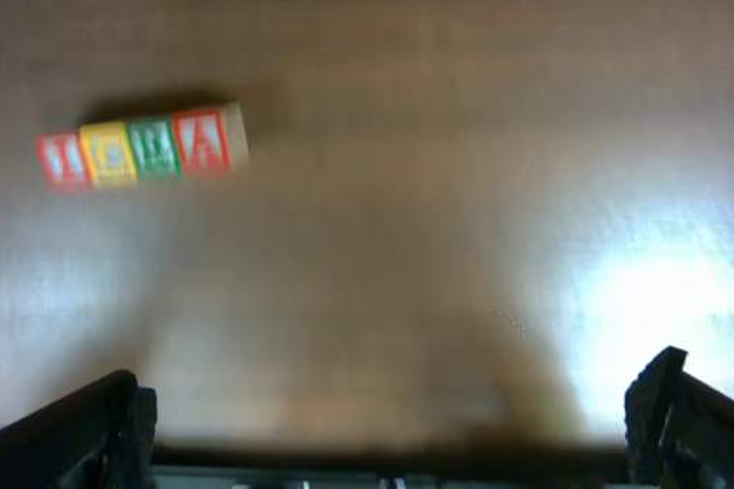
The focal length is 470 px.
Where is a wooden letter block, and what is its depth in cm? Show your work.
Pixel: (154, 149)
Endpoints: (148, 120), (160, 176)
Size in the image = √((160 - 148)² + (176 - 120)²) = 57 px
Actual size ≈ 3.3 cm
Distance from the camera = focal length · actual size / size in the image = 470 · 3.3 / 57 = 27.2 cm
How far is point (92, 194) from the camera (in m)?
0.32
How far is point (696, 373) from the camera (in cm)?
31.3
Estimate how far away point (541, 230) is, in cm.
28.9
